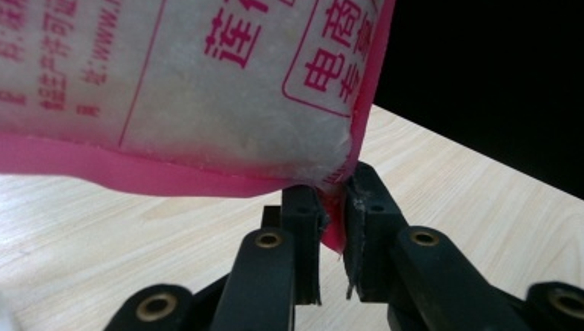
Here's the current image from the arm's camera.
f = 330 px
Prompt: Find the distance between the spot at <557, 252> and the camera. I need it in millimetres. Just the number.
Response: 210

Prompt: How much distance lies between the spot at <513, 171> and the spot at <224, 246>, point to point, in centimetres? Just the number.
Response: 26.0

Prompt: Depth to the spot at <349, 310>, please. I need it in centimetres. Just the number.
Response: 15.9

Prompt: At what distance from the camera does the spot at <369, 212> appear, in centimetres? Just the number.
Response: 7.7

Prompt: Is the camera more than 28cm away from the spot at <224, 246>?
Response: no

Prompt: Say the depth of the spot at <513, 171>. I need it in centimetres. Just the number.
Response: 28.8

